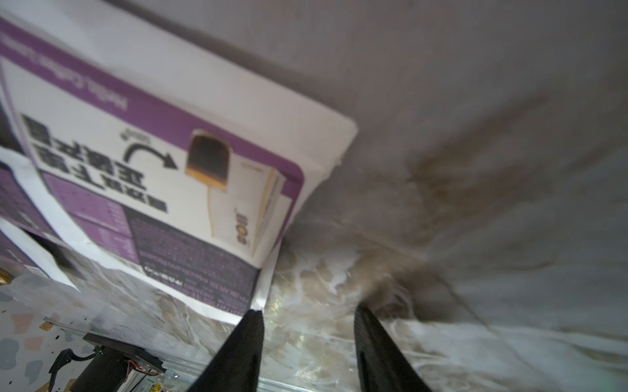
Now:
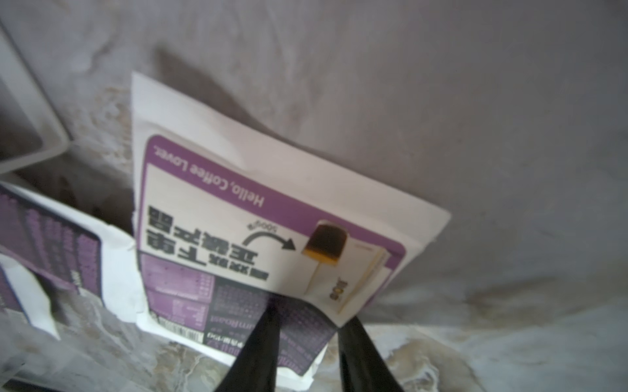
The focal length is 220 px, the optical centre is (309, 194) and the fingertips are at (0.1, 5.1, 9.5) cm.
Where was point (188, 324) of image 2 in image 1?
[124, 255]
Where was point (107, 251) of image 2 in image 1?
[22, 178]
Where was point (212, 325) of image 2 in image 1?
[144, 259]
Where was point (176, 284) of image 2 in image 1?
[92, 211]
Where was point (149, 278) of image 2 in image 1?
[65, 202]
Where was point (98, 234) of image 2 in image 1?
[5, 162]
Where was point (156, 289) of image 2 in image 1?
[77, 215]
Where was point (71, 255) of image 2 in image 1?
[2, 192]
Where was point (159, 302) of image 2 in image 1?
[87, 229]
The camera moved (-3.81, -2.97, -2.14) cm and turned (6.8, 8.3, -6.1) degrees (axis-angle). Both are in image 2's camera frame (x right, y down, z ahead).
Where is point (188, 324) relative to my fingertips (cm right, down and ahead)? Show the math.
Same point in image 1: (124, 255)
Lens distortion: small
Corrected for the turn = (124, 255) rotated by (-6.8, -8.3, 6.1) degrees = (43, 270)
Disparity in x = 43 - 188 = -145 px
Pixels from centre = 43 - 309 = -266 px
Depth = (focal length * move right - pixels from centre * move ahead) / disparity = (220 * (-3.81) - (-266) * (-2.14)) / (-145) = (-838.2 - 569.24) / (-145) = -1407.44 / (-145) = 9.7 cm
Right of the camera ≈ -5.3 cm
Down from the camera ≈ 5.4 cm
From the fingertips = (right, down, depth) - fingertips = (-5.3, 5.4, 9.7) - (0.1, 5.1, 9.5) = (-5.4, 0.3, 0.2) cm
Between the fingers? no
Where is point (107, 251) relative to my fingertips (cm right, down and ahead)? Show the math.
Same point in image 1: (22, 178)
Lens distortion: small
Corrected for the turn = (22, 178) rotated by (-6.8, -8.3, 6.1) degrees = (-77, 164)
Disparity in x = -77 - 107 = -184 px
Pixels from centre = -77 - 309 = -386 px
Depth = (focal length * move right - pixels from centre * move ahead) / disparity = (220 * (-3.81) - (-386) * (-2.14)) / (-184) = (-838.2 - 826.04) / (-184) = -1664.24 / (-184) = 9.0 cm
Right of the camera = (x - centre x) * depth / focal length = (107 - 309) * 9.0 / 220 = -8.3 cm
Down from the camera = (y - centre y) * depth / focal length = (251 - 194) * 9.0 / 220 = 2.3 cm
From the fingertips = (right, down, depth) - fingertips = (-8.3, 2.3, 9.0) - (0.1, 5.1, 9.5) = (-8.4, -2.8, -0.5) cm
Between the fingers? no
